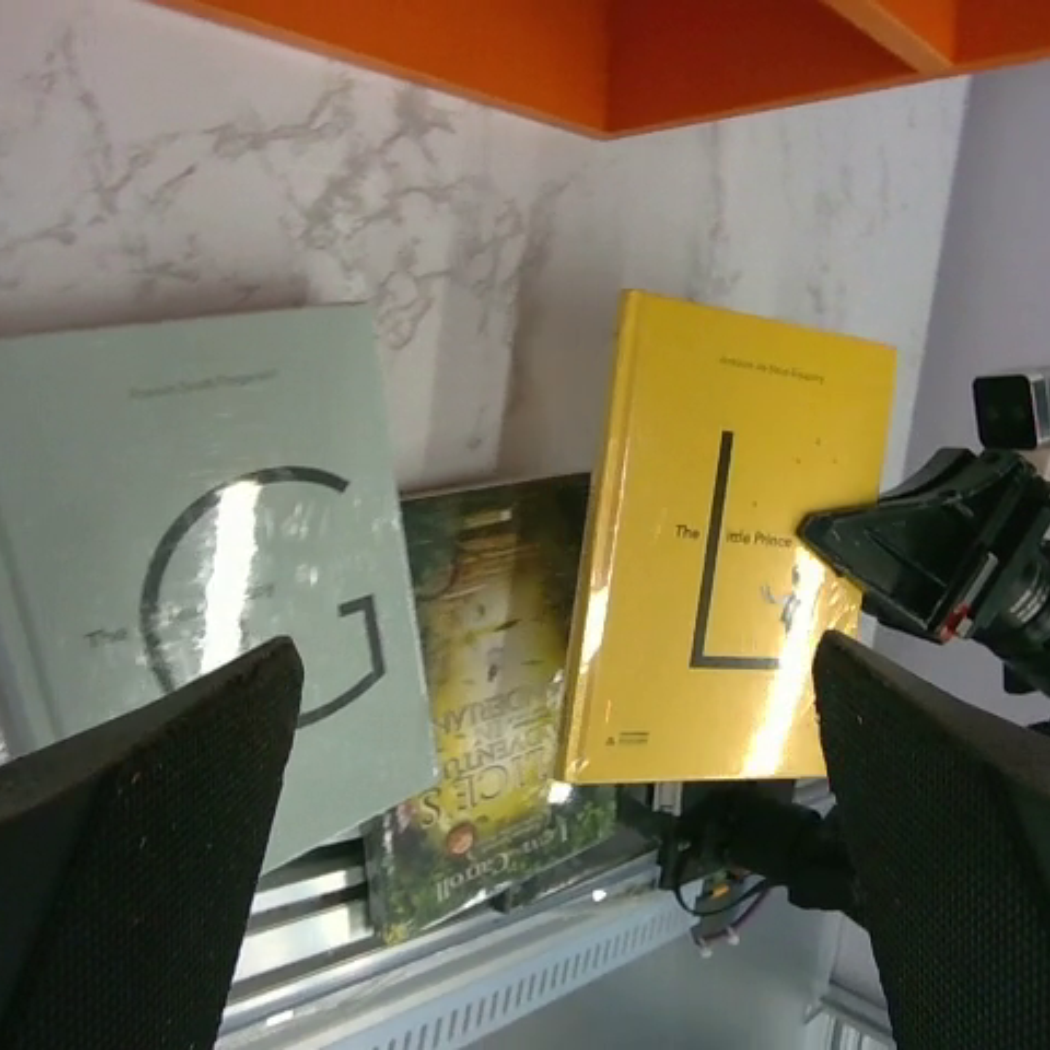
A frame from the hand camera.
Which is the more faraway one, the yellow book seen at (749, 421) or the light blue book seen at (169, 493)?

the yellow book

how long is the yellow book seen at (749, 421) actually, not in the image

21.9 centimetres

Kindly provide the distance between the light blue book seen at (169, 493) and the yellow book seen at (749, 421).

24.7 centimetres

